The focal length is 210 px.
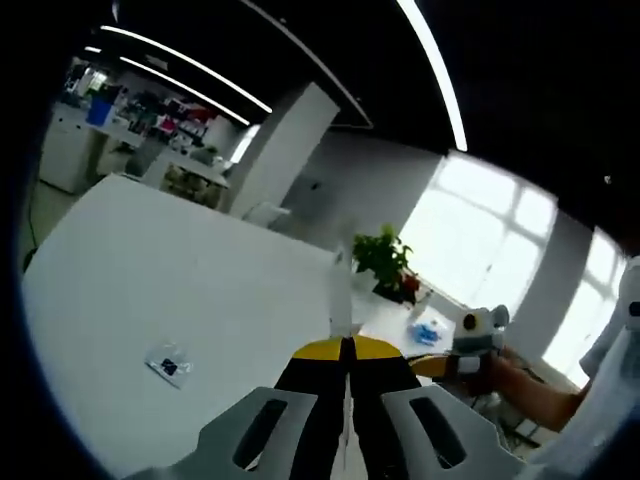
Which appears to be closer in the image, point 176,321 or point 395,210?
point 176,321

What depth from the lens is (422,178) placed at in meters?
2.544

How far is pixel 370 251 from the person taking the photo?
111.4 centimetres

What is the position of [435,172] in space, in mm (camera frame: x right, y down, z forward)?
(1244, -970, 2470)

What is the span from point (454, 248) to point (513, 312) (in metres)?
1.062

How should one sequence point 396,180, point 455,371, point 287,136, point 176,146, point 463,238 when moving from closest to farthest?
point 455,371 < point 463,238 < point 287,136 < point 396,180 < point 176,146

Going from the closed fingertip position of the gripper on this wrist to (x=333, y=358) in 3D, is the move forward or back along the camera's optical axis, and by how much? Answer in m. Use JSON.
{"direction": "back", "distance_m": 0.038}

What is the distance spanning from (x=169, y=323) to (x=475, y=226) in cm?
265.8

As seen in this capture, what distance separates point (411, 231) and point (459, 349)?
7.814ft

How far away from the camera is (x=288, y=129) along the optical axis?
237.2 centimetres

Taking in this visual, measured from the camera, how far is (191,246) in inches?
20.03

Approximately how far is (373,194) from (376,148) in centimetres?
79.3

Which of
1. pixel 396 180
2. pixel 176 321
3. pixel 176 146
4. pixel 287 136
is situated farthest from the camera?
pixel 176 146

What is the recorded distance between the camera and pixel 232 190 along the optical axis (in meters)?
2.465

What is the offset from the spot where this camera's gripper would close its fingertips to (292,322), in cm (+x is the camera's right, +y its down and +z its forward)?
(-11.7, 13.8, 36.9)

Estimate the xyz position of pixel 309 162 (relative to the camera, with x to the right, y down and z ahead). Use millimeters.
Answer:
(-544, -1461, 3467)

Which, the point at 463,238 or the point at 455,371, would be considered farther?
the point at 463,238

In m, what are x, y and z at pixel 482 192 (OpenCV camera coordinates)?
(1.742, -0.663, 2.124)

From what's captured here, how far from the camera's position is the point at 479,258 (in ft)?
6.660

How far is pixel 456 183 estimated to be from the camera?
91.23 inches

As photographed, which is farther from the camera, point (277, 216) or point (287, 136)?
point (287, 136)

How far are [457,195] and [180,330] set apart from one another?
276.5 centimetres

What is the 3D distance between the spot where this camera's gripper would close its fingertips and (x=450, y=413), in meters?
0.089

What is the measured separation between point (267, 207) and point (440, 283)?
198.0 centimetres

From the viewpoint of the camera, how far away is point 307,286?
0.769 meters

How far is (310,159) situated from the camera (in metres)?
3.472

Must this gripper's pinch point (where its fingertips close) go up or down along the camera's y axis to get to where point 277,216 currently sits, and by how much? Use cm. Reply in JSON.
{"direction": "up", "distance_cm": 25.5}
